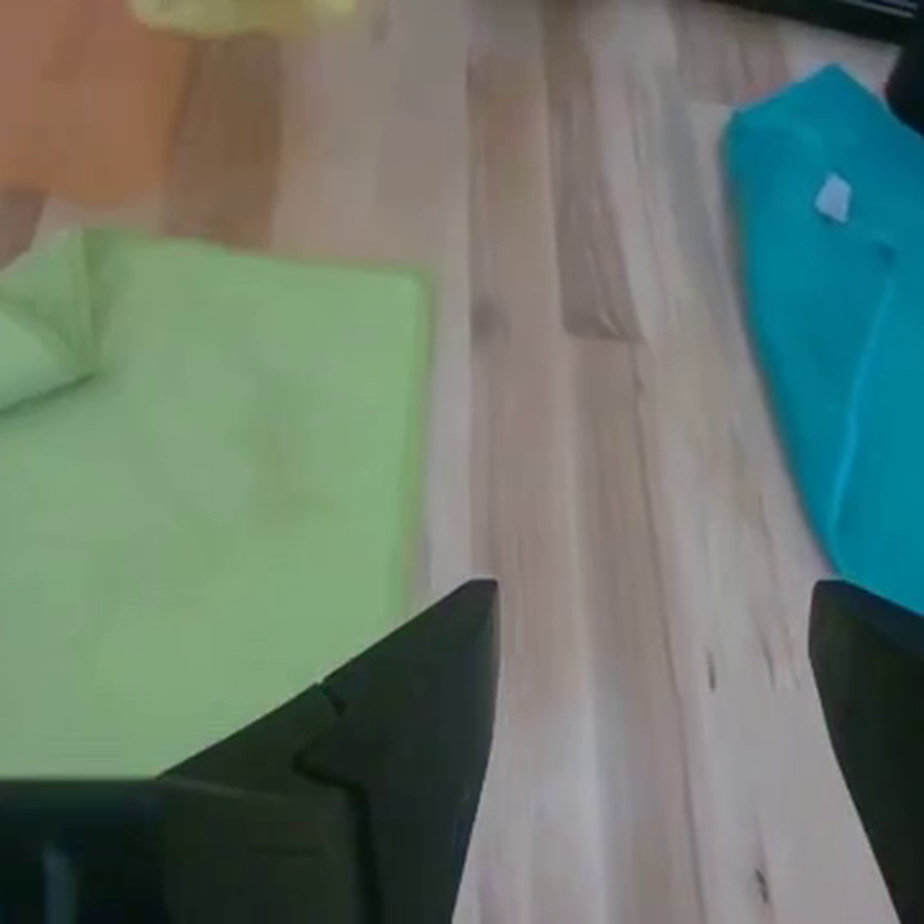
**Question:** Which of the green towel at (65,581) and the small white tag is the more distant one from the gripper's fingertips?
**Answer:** small white tag

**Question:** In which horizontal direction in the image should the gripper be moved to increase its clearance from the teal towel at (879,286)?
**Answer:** left

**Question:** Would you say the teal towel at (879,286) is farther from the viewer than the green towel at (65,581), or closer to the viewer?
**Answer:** farther

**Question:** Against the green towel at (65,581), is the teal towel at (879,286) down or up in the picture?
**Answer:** up

